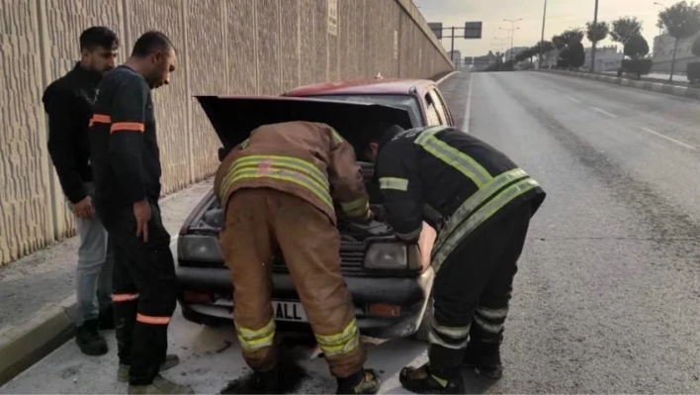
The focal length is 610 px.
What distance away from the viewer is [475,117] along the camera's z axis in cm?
1739

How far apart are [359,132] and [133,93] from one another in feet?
4.73

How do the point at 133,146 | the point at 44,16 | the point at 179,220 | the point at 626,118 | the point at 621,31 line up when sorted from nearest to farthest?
1. the point at 133,146
2. the point at 44,16
3. the point at 179,220
4. the point at 626,118
5. the point at 621,31

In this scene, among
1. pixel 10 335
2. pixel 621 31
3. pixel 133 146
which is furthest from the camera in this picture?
pixel 621 31

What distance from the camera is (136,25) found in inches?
255

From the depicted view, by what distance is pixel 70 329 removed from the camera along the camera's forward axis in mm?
3934

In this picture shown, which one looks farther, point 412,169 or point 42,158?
point 42,158

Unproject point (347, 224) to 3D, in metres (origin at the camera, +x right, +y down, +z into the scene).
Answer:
(-0.01, 0.15, 3.44)

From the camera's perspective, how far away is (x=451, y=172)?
302 cm

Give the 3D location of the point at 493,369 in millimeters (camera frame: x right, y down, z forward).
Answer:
(802, 959, 3377)

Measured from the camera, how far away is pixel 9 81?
4551 millimetres

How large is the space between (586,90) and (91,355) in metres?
30.1

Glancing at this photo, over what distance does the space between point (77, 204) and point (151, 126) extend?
732 mm

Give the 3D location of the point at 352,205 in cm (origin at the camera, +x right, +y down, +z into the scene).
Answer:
(1, 4, 315)

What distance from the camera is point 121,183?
114 inches

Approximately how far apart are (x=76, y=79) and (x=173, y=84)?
12.7 ft

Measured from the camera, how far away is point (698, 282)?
187 inches

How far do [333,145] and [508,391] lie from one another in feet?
5.23

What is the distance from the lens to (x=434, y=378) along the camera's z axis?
10.4 feet

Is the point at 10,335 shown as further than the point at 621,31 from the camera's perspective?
No

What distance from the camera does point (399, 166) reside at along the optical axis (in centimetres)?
301

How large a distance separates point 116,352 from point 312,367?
1.21 metres
